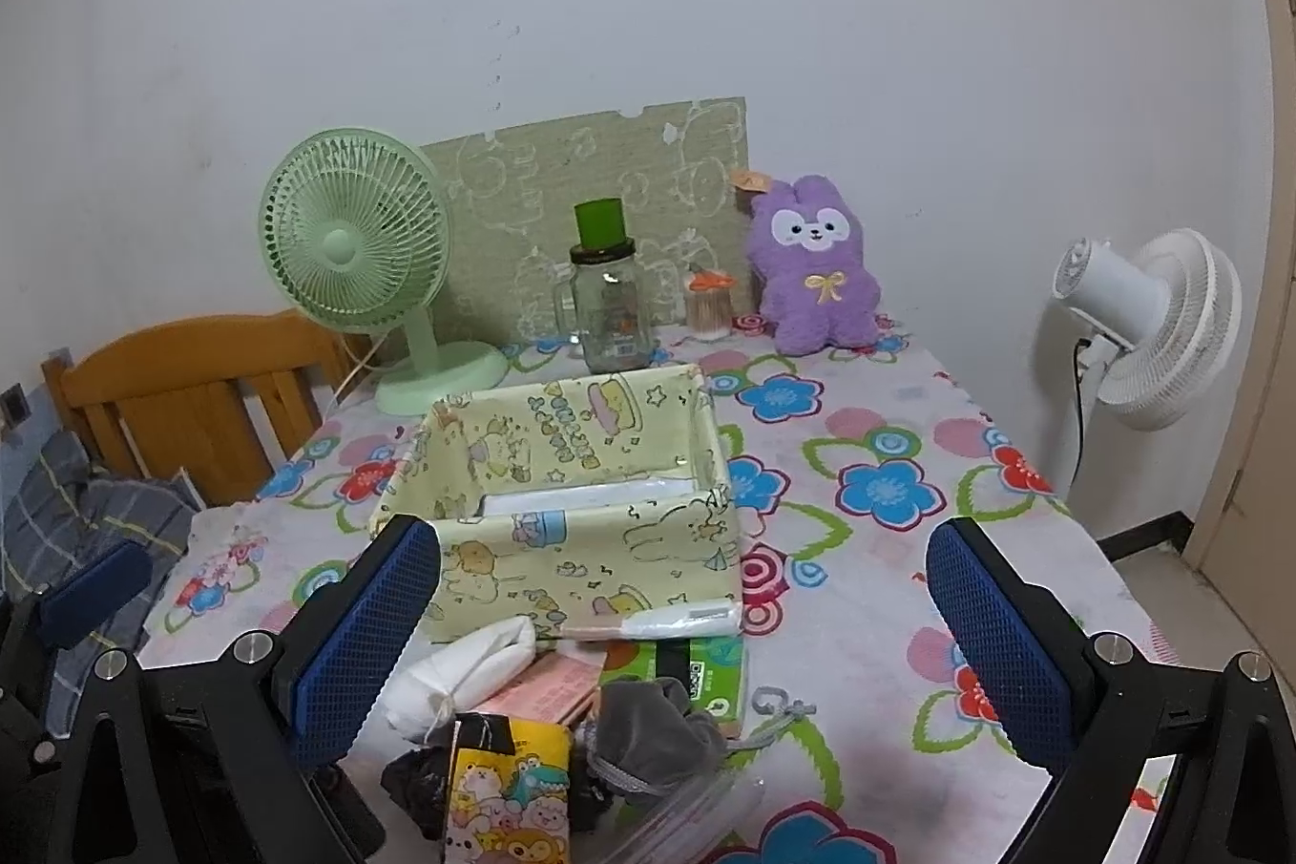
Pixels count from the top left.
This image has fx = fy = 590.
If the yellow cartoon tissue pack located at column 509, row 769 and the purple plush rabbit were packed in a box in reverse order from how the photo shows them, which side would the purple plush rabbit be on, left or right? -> left
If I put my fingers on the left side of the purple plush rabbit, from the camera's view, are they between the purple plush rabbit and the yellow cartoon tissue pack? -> yes
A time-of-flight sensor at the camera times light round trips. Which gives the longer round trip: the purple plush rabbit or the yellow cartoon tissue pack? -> the purple plush rabbit
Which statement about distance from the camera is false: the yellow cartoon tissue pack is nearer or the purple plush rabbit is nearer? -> the purple plush rabbit is nearer
